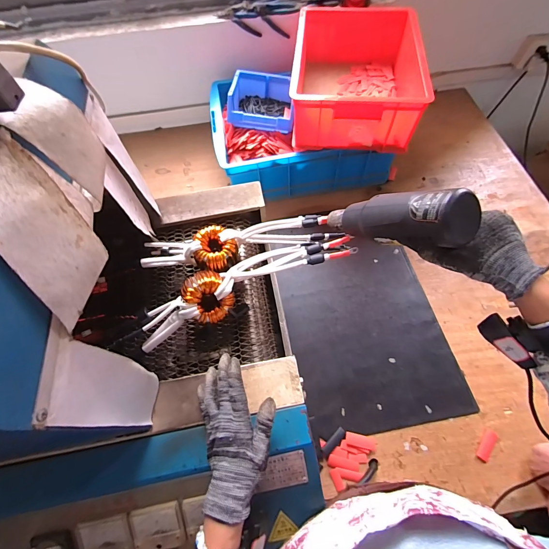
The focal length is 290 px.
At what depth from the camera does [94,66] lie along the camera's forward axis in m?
0.874

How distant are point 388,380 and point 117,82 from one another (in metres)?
1.165

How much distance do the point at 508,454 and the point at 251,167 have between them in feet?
2.788

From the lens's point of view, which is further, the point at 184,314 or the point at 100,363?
the point at 184,314

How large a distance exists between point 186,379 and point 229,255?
0.696ft

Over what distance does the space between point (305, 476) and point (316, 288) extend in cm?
42.9

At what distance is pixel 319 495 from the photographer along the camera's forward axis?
1.352 feet

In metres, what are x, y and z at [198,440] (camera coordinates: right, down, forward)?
(-0.104, 0.228, 0.409)

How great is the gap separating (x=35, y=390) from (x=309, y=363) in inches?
20.67

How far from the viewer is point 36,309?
0.842 feet

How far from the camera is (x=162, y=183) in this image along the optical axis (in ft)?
3.102

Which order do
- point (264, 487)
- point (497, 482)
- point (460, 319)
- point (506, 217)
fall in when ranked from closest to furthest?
1. point (506, 217)
2. point (264, 487)
3. point (497, 482)
4. point (460, 319)

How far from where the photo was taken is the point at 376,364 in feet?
2.193

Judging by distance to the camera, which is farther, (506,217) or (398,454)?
(398,454)

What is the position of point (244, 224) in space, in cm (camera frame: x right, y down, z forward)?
(-6.2, -10.7, 62.2)

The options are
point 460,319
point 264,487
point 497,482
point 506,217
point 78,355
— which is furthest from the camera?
point 460,319

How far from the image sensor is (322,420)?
624 millimetres

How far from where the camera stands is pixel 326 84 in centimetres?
88.1

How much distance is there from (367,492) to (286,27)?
1099 mm

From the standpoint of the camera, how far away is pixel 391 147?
0.733 m

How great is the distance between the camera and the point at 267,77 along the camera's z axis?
0.854m

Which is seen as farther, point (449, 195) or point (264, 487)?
point (264, 487)

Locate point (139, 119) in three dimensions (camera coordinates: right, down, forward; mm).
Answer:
(-498, -571, 1079)
